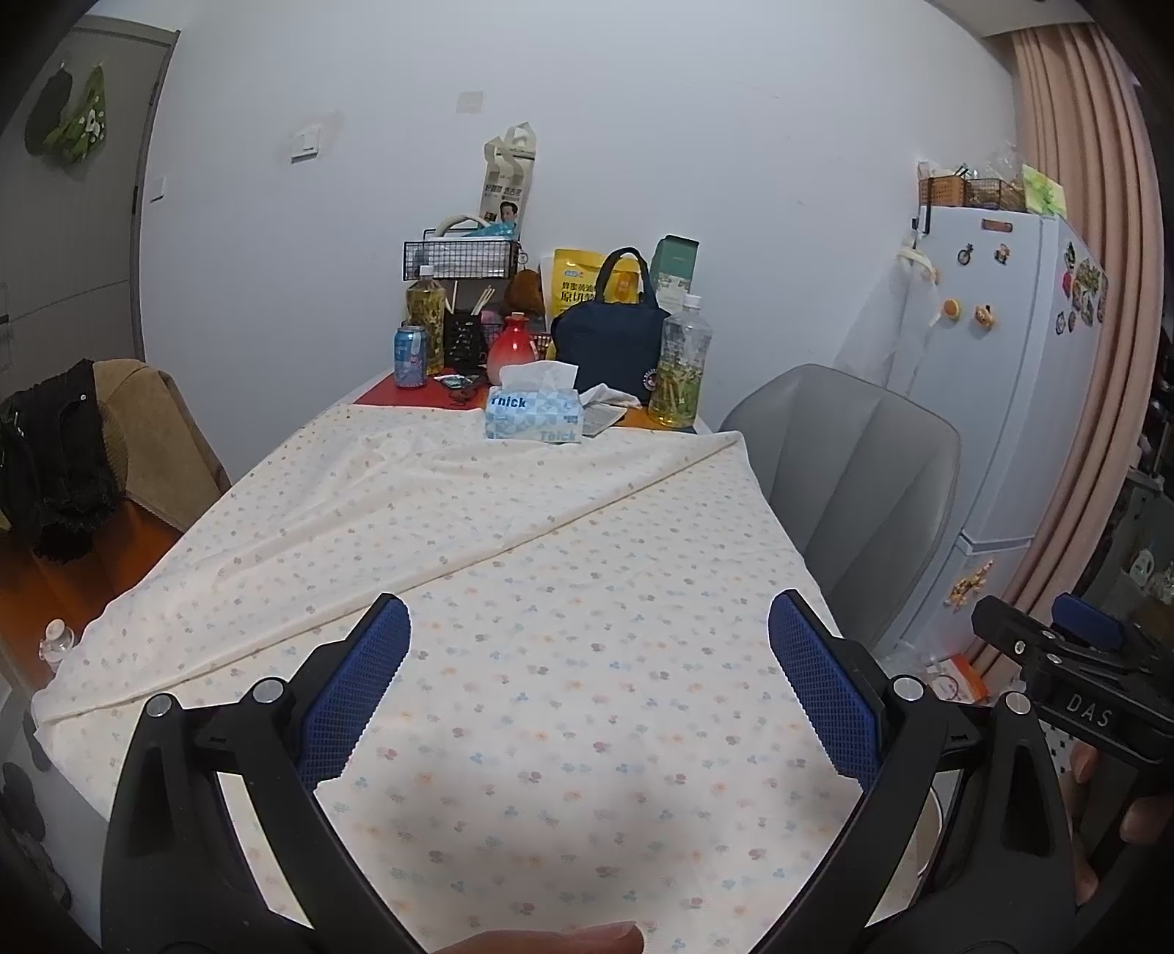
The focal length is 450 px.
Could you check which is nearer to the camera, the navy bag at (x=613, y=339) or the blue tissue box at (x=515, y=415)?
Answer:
the blue tissue box
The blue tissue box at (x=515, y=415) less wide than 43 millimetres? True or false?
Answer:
false
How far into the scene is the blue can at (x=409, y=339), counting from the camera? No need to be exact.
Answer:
about 77 centimetres
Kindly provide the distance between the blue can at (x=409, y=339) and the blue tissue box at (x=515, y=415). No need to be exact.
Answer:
about 32 centimetres
